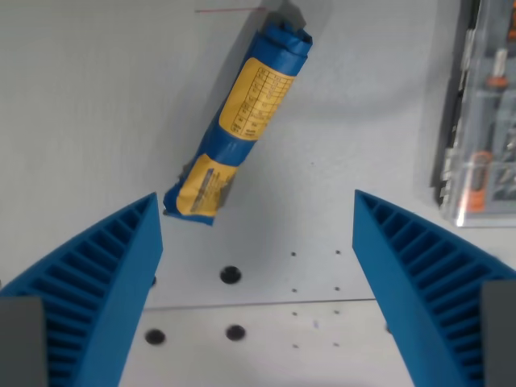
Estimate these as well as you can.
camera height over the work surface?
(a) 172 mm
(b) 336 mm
b
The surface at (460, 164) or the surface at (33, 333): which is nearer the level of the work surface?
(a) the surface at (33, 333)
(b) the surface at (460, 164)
b
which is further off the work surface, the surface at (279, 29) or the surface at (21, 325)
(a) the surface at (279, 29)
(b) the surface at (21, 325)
b
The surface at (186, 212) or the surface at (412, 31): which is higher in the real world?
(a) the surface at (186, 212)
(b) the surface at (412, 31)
a
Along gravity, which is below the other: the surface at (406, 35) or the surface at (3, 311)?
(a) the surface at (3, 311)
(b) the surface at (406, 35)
b
